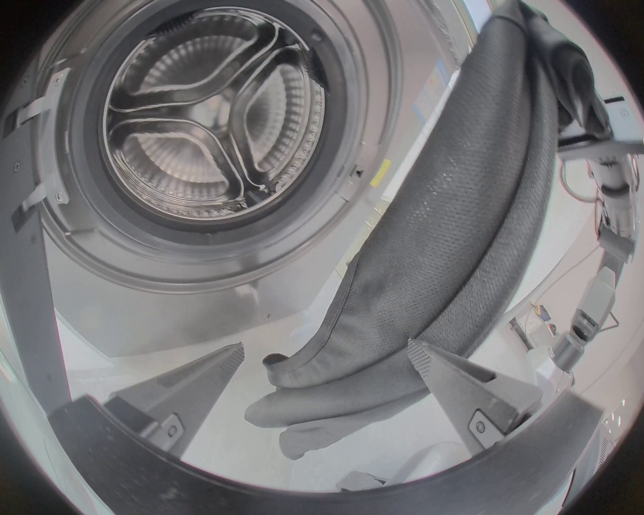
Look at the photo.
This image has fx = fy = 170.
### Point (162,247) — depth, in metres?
0.170

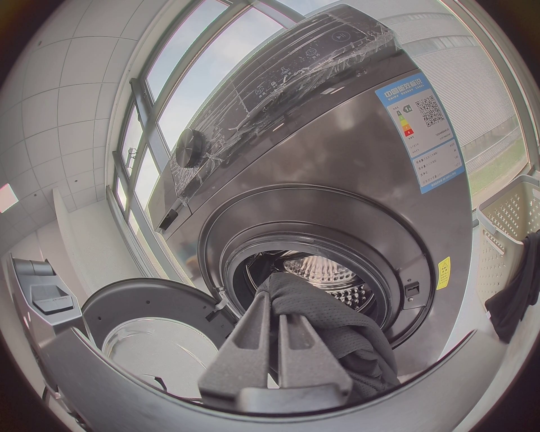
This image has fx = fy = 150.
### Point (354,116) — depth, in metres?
0.109

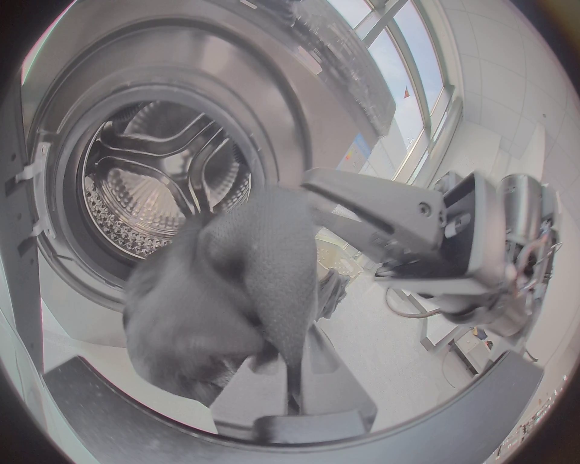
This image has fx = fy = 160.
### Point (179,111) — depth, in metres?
0.283

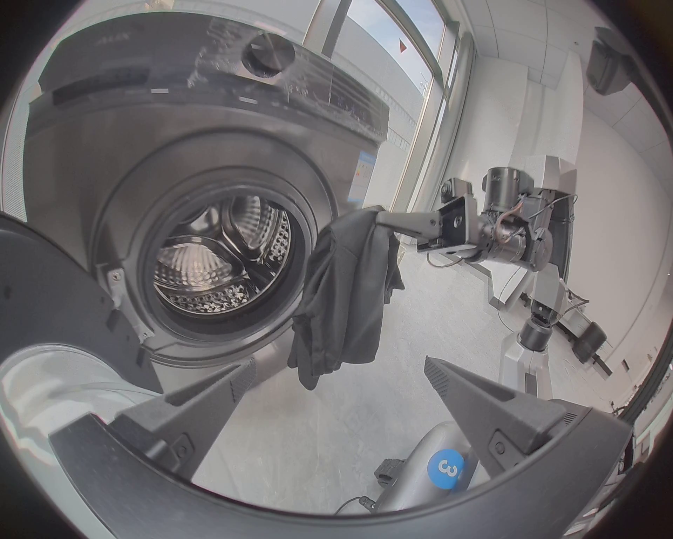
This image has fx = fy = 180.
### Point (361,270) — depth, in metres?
0.193

